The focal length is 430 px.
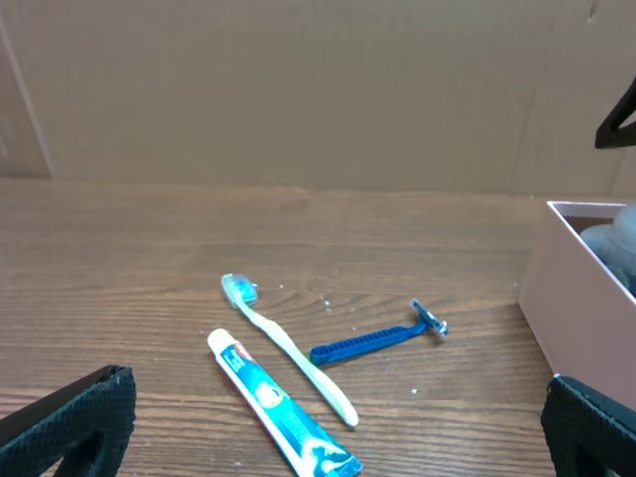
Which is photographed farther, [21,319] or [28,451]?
[21,319]

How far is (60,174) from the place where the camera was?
64.5 cm

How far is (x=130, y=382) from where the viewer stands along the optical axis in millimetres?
98

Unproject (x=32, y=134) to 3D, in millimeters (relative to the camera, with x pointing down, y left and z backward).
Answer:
(-146, 399, -617)

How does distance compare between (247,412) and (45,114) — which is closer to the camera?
(247,412)

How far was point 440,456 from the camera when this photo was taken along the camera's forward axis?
25.9cm

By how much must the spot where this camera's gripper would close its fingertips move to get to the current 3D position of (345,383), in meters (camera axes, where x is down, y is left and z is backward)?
(0.071, -0.016, -0.215)

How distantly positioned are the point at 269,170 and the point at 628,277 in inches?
18.08

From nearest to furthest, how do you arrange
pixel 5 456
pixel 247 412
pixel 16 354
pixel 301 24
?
pixel 5 456, pixel 247 412, pixel 16 354, pixel 301 24

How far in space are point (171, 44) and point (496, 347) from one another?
0.502 metres

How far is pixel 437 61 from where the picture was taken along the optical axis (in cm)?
52.4

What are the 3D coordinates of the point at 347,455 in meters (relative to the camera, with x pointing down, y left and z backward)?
(0.126, -0.018, -0.249)

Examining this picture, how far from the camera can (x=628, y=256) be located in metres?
0.261

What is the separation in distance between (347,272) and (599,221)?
8.91 inches

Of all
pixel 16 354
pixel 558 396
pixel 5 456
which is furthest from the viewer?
pixel 16 354

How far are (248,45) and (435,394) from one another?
450 millimetres

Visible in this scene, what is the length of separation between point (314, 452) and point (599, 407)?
0.674 ft

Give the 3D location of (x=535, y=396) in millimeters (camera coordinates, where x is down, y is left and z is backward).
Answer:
(113, -155, -297)

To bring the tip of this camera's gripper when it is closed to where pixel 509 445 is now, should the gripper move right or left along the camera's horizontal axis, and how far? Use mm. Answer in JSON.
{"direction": "right", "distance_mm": 118}

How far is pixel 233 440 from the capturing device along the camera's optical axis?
0.890 feet

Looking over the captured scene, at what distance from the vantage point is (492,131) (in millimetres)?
564

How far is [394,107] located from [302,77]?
124mm

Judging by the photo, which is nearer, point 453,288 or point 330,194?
point 453,288

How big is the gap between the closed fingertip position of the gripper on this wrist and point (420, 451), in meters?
0.203

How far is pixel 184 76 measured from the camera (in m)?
0.557

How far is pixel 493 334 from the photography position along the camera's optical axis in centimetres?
35.3

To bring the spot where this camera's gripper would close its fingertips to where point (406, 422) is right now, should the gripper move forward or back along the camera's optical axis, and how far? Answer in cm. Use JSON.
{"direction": "forward", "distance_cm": 18.6}
